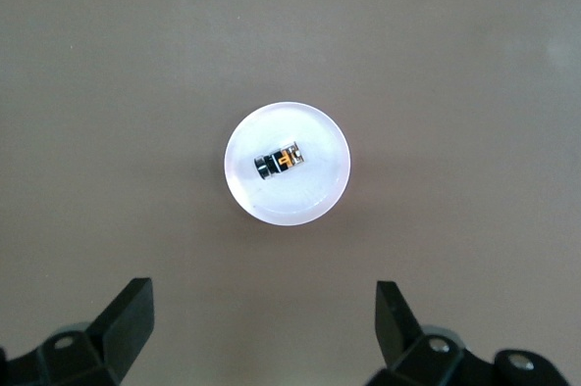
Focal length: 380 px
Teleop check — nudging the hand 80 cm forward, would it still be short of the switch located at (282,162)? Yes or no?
no

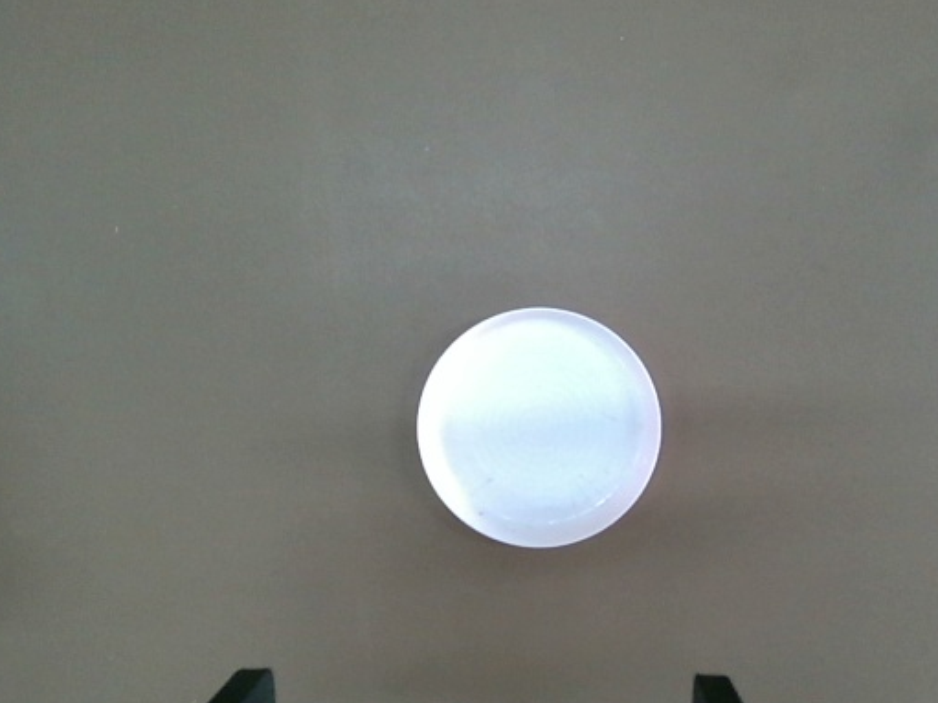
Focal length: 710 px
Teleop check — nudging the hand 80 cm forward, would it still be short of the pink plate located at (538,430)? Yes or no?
no

